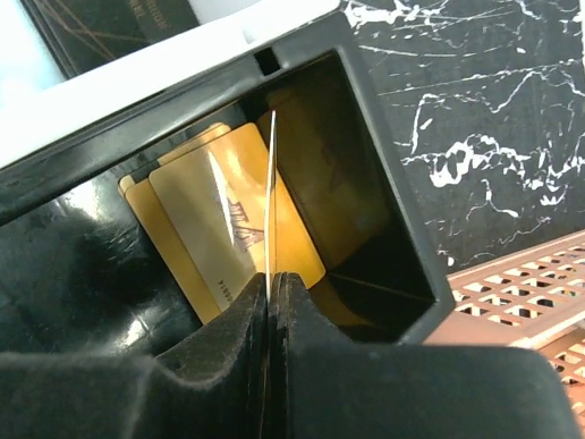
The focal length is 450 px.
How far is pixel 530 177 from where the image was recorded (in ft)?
1.085

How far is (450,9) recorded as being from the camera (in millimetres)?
277

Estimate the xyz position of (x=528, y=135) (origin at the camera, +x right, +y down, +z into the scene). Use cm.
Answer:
(17.5, -6.2, 32.7)

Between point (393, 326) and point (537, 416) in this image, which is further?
point (393, 326)

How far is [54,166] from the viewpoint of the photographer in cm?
10.1

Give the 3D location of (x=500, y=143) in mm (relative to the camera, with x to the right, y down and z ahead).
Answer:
(146, -53, 310)

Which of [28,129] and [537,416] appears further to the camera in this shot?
[28,129]

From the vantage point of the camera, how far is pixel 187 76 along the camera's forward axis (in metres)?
0.116

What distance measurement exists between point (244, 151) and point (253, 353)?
0.396 ft

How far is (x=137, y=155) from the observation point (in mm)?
182

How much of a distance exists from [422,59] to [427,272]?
155 millimetres

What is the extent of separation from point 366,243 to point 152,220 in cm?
8.9

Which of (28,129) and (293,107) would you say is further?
(293,107)

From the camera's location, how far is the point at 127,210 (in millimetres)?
184

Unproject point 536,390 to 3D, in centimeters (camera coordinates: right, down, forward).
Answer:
(1.8, 1.2, 3.2)

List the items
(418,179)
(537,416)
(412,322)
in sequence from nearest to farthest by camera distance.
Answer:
(537,416), (412,322), (418,179)

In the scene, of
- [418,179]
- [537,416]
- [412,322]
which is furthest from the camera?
[418,179]

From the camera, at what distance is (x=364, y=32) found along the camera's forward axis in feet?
0.797

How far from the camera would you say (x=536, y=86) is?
1.078 feet

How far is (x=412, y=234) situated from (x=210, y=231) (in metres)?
0.086

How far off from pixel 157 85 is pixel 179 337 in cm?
12.3

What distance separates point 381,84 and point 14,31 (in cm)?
17.5

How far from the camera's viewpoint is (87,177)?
0.105 meters
